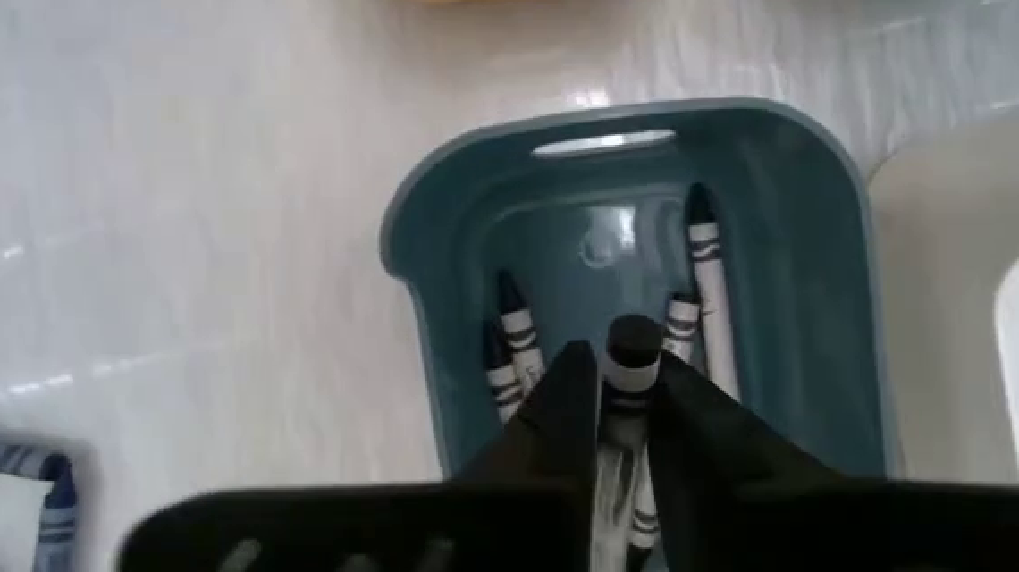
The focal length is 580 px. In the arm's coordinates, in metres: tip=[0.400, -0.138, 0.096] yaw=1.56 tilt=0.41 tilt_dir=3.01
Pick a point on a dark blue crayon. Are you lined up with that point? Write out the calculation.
Dark blue crayon: at (631, 349)
Spot straight below the gripper: (588, 344)
Error right in the picture ≈ -0.001 m
Error up in the picture ≈ 0.006 m
Picture right, in the arm's axes = (cos(yaw), sin(yaw)) = (cos(1.56), sin(1.56)) = (0.011, 1.000)
Picture up, in the arm's axes = (-sin(yaw), cos(yaw)) = (-1.000, 0.011)
Move = error right × picture right + error up × picture up = -0.001 × (0.011, 1.000) + 0.006 × (-1.000, 0.011) = (-0.006, -0.001) m
New position = tip + move = (0.400, -0.138) + (-0.006, -0.001) = (0.394, -0.139) m
Length of the move = √((-0.006)² + (-0.001)²) = 0.006 m
Lined up (within 0.02 m)? 0.006 < 0.02, so yes
